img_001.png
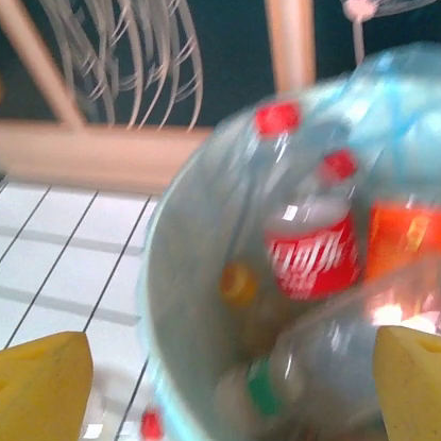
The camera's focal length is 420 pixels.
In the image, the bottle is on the right.
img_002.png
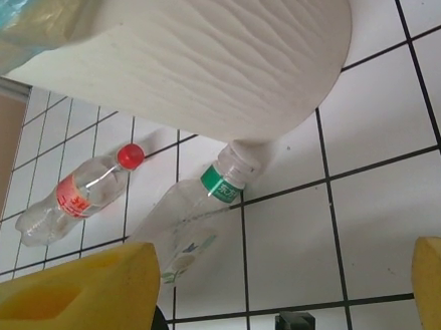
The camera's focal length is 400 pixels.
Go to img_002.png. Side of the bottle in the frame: left.
